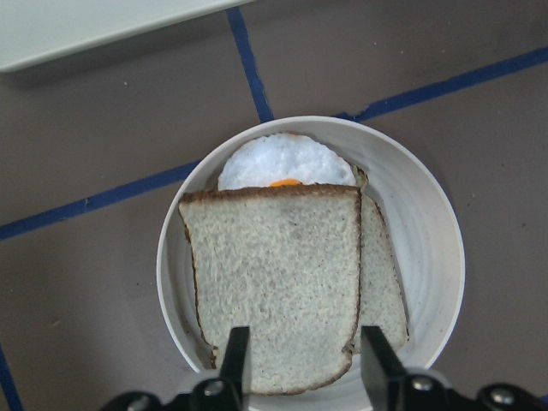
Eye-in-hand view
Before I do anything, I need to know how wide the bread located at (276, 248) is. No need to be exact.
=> Approx. 102 millimeters.
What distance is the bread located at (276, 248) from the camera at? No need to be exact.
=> Approx. 242 millimeters.
